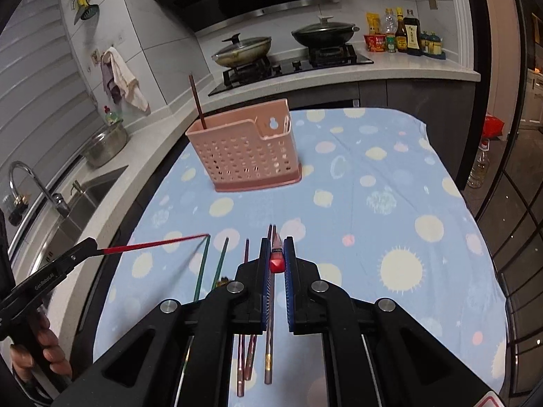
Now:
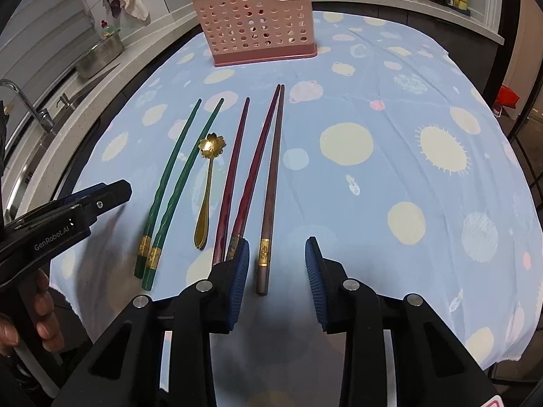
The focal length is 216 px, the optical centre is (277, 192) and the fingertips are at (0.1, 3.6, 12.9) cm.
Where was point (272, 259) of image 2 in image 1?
[273, 363]
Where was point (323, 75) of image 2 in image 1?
[306, 209]
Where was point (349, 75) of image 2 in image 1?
[328, 206]
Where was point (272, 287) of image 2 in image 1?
[275, 377]
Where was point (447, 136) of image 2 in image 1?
[407, 254]
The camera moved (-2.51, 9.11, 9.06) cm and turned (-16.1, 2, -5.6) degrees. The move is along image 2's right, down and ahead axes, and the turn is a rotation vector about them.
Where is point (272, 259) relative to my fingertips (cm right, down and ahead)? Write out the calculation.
Same point in image 1: (273, 363)
Lens distortion: too large to triangulate
Depth ≈ 14.6 cm
Right of the camera ≈ -0.4 cm
Down from the camera ≈ 4.7 cm
Offset = (right, down, depth) - fingertips = (-0.4, 4.7, 14.6) - (0.1, 3.6, 12.9) = (-0.5, 1.1, 1.7) cm
Between the fingers? maybe
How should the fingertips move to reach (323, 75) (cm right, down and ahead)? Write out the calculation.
Same point in image 1: (306, 209)
Lens distortion: too large to triangulate
Depth ≈ 25.4 cm
Right of the camera ≈ 6.1 cm
Down from the camera ≈ -15.6 cm
Offset = (right, down, depth) - fingertips = (6.1, -15.6, 25.4) - (0.1, 3.6, 12.9) = (6.0, -19.2, 12.5) cm
Between the fingers? no
